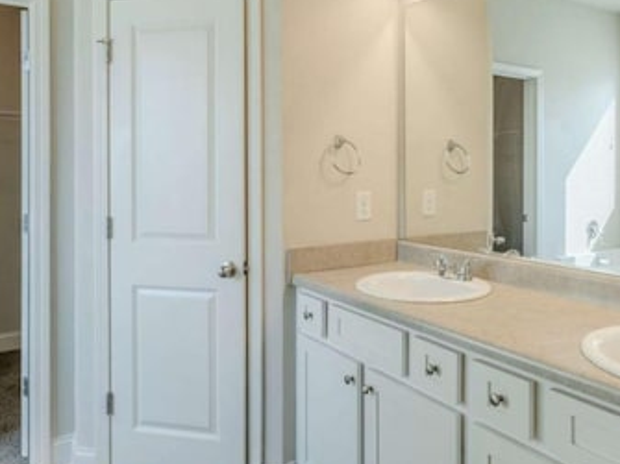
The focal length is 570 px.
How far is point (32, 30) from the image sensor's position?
2.50 meters

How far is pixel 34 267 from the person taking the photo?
8.54 feet

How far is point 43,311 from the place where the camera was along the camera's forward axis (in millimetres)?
2615

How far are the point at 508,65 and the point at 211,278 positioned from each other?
1466 millimetres

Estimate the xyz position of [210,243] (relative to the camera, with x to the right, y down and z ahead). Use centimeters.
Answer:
(-40, 4, 235)

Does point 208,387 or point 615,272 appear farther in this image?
point 208,387

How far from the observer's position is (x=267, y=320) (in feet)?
7.78

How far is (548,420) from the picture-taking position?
1314 millimetres

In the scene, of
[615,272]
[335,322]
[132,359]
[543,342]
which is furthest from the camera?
[132,359]

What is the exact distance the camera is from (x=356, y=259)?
8.17 feet

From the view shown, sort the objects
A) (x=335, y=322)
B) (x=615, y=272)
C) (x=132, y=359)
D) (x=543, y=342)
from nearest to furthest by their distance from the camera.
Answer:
(x=543, y=342) → (x=615, y=272) → (x=335, y=322) → (x=132, y=359)

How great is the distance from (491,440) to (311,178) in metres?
1.25

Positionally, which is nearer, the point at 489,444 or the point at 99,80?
the point at 489,444

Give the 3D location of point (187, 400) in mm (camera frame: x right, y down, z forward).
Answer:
(-490, 678, 2457)

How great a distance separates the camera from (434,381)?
166 centimetres

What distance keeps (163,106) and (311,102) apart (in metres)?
0.61

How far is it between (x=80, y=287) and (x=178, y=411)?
0.67 meters

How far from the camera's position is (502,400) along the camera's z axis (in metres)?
1.43

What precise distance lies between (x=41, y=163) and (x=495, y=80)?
197 cm

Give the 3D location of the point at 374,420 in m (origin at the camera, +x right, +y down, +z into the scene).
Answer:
(0.22, 0.61, 1.91)

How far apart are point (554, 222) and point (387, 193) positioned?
785 millimetres

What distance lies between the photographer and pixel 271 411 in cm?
240
